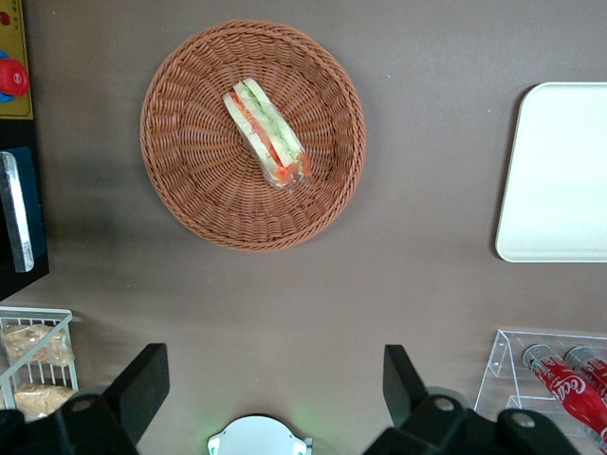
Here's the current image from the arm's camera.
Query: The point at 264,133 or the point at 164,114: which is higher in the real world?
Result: The point at 264,133.
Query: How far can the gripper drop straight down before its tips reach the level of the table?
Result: 16.0 in.
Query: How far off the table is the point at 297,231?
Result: 2.0 in.
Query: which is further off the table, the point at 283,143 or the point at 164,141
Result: The point at 283,143.
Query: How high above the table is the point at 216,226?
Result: 1.6 in.
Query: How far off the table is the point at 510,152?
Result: 0.0 in.
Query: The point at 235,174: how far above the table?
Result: 0.6 in.
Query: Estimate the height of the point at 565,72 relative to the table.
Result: 0.0 in.
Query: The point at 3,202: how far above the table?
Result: 4.4 in.
